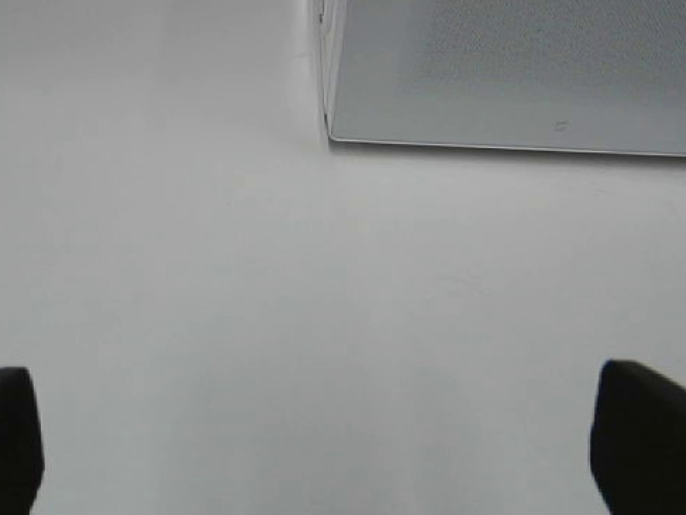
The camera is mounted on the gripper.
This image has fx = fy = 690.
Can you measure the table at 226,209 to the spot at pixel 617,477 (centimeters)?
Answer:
38.6 cm
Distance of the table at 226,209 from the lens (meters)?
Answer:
0.476 m
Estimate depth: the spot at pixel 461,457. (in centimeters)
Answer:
37.4 cm
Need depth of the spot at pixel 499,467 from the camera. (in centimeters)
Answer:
37.2 cm
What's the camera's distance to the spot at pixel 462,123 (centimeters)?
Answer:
49.5 cm
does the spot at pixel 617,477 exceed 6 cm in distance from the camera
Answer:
Yes
